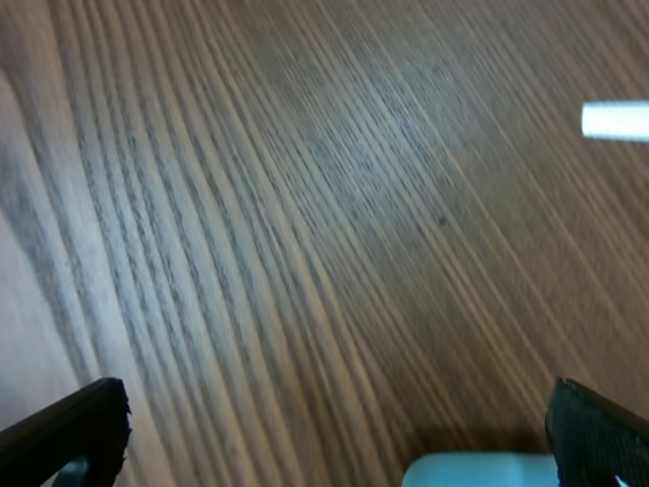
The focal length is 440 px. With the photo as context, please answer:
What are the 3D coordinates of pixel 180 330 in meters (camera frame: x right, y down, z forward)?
(-0.047, 0.029, 0.145)

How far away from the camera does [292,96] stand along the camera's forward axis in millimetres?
147

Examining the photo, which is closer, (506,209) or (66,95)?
(506,209)

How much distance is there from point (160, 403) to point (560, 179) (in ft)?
0.474

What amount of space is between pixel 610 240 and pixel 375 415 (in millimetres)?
87

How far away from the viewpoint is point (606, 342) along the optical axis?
12.2cm

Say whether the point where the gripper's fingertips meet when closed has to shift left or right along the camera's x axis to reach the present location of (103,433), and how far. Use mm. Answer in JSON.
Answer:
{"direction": "left", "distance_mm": 46}

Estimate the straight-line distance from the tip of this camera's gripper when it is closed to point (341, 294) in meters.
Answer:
0.046

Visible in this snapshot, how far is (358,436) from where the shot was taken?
0.433 feet

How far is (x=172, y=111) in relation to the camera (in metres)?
0.155

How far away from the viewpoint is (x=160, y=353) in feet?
0.478

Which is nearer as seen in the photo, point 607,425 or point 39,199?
point 607,425

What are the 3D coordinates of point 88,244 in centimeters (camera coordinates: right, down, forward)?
(-8.2, 0.0, 15.5)

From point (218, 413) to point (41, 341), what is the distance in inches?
2.69

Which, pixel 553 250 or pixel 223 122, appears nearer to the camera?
pixel 553 250

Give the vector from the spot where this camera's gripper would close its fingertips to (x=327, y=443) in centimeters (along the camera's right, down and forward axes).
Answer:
(-0.1, 2.7, 3.8)

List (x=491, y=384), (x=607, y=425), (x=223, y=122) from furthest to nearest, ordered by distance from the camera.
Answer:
1. (x=223, y=122)
2. (x=491, y=384)
3. (x=607, y=425)

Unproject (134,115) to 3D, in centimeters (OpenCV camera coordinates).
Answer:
(-6.7, -4.5, 15.7)

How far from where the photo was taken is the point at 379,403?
0.432ft

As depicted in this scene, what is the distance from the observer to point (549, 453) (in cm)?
12.2

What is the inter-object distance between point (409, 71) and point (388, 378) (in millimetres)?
97

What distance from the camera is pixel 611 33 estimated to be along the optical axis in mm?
131

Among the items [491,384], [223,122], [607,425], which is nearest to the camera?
[607,425]

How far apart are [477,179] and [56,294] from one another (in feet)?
0.481

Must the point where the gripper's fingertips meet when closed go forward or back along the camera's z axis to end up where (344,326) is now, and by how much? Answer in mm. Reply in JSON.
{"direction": "forward", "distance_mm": 41}

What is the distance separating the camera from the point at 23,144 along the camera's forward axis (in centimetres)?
16.4

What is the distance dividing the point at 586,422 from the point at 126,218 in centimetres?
14.4
